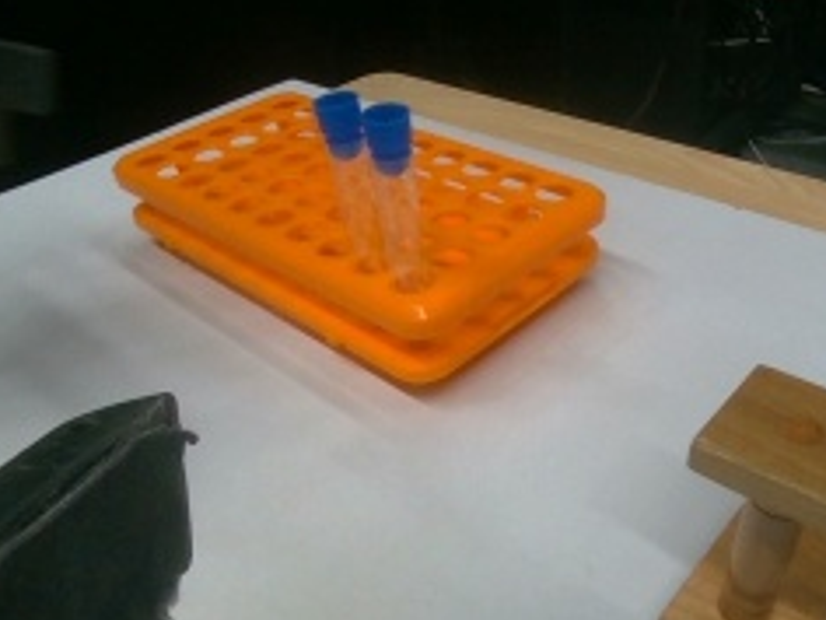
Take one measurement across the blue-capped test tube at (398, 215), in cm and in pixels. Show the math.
Actual size ~ 6.8 cm
Edge pixels: (384, 102), (408, 290)
Size in pixels = sqrt((408 - 384)**2 + (290 - 102)**2) = 190 px
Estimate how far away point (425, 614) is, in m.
0.236
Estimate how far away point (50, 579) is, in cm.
6.4
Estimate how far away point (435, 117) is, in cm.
58.9
